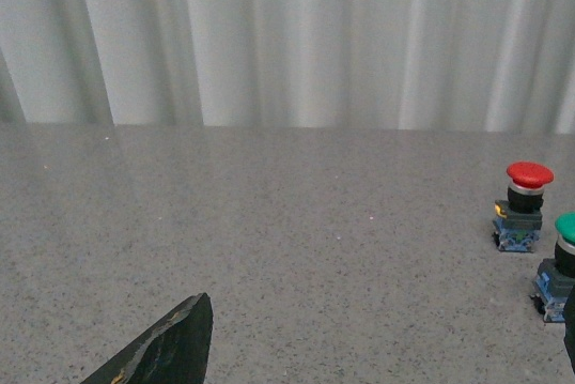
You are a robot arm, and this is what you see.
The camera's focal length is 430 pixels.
Question: Give your best guess for how wide the red button located at [528, 174] is.
a) 3.5 cm b) 1.3 cm c) 2.2 cm d) 5.8 cm
Answer: a) 3.5 cm

Question: So how far away from us is the red button located at [528, 174] in this picture?
a) 77.7 cm b) 35.3 cm c) 52.4 cm
Answer: b) 35.3 cm

